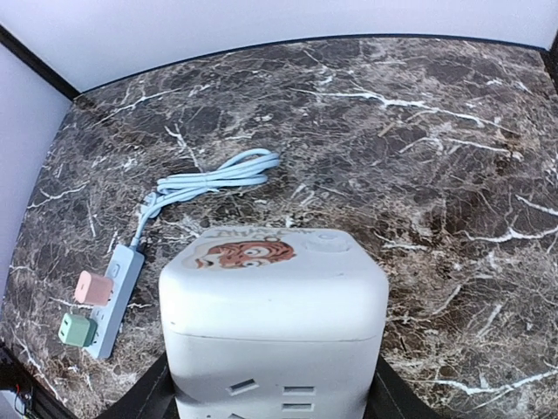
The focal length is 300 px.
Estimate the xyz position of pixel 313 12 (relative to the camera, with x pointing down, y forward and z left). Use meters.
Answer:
(-0.337, 0.432, -0.073)

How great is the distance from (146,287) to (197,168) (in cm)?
18.7

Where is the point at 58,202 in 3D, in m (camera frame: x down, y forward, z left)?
(-0.016, 0.542, 0.464)

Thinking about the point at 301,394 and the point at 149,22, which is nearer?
the point at 301,394

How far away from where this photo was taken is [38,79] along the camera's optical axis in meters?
0.626

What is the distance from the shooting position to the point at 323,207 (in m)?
0.343

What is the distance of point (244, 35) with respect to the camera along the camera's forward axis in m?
0.497

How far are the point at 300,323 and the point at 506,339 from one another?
0.305m

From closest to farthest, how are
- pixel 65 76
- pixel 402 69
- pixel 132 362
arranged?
pixel 132 362
pixel 402 69
pixel 65 76

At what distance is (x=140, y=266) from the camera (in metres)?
0.395

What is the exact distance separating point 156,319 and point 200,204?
168 mm

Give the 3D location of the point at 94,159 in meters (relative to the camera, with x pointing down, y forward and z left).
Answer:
(-0.105, 0.541, 0.365)

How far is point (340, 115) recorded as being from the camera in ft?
1.247

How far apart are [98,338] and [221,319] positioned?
0.404 meters

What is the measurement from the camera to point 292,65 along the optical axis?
1.456ft

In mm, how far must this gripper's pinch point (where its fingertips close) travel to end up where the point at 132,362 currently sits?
359

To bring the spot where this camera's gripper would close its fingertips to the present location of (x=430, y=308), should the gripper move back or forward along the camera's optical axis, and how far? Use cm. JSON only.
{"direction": "forward", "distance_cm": 17.0}

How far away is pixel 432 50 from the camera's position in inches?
14.52

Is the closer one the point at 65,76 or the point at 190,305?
the point at 190,305

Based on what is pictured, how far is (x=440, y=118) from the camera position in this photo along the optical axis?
0.330 m

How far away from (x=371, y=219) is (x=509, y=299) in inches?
7.17

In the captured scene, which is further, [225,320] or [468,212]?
[468,212]

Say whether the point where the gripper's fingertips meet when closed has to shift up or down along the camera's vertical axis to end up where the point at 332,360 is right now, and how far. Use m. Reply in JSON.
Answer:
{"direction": "up", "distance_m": 0.017}

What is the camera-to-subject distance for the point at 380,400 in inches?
2.95

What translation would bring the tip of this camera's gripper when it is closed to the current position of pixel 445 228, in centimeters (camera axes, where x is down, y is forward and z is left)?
(-3.2, 19.2, -18.9)

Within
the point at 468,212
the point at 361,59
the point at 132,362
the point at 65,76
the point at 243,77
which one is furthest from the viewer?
the point at 65,76

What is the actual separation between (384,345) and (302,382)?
0.249 meters
